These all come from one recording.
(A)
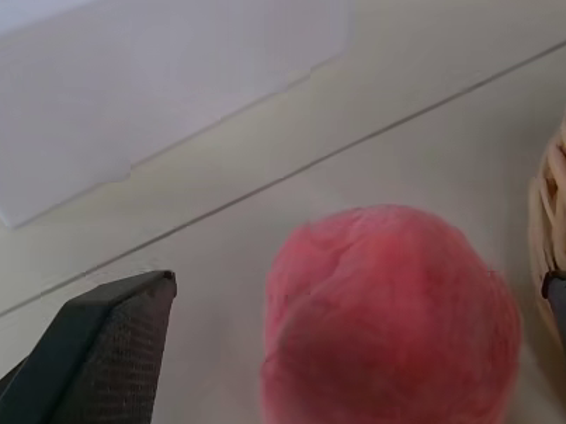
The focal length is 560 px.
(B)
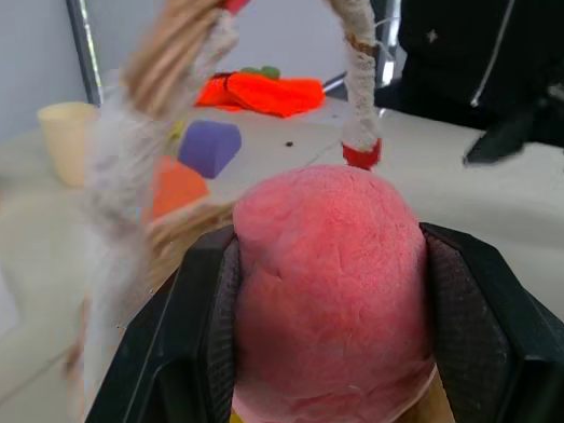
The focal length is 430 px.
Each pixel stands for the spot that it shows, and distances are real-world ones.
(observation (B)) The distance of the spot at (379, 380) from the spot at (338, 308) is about 2 cm.
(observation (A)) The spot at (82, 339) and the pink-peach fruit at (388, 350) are 5 cm apart.
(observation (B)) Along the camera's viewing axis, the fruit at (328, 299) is 8 cm out.
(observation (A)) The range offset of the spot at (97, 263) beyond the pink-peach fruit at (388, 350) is 9 cm.
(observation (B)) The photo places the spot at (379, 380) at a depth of 8 cm.
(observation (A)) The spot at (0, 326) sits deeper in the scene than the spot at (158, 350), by 7 cm.
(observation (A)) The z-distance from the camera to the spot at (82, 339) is 7 cm.
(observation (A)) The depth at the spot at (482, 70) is 25 cm.
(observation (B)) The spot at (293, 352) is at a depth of 8 cm.
